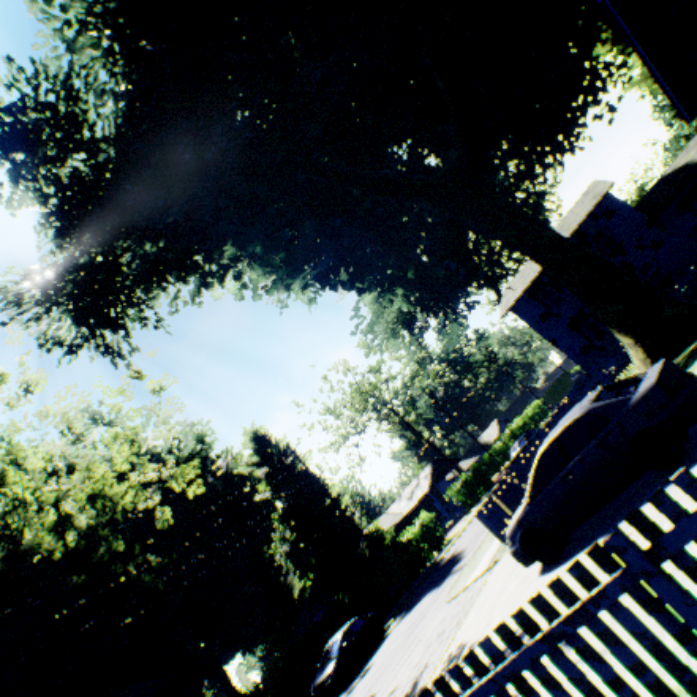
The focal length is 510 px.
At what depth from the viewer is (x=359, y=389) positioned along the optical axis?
247ft

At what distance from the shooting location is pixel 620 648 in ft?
11.4

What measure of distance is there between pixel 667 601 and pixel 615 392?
6.54 m

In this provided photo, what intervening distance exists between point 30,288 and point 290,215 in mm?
8578

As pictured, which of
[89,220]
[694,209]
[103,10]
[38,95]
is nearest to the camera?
[89,220]

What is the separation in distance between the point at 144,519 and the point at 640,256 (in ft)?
160

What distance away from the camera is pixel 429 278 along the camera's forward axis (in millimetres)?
24982

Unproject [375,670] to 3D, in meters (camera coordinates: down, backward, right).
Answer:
(11.29, -18.91, 0.94)

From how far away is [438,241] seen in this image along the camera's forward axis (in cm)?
2477

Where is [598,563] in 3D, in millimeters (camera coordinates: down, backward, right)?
(1400, -3487, 1650)

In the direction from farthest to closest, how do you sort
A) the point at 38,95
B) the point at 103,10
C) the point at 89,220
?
1. the point at 38,95
2. the point at 103,10
3. the point at 89,220

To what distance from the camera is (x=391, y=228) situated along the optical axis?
24.7 metres

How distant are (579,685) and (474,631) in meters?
8.43

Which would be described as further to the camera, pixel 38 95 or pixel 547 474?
pixel 38 95

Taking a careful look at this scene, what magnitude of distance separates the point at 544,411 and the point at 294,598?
148 feet

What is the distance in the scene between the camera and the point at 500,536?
1657 centimetres

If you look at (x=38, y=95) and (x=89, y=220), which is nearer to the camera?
(x=89, y=220)

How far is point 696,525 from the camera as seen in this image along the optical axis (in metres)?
3.13

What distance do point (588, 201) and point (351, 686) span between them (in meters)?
31.7

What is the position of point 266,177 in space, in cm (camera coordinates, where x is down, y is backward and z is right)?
(-649, -1851, -310)

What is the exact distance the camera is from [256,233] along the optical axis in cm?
1784

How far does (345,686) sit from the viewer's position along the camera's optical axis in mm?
23196
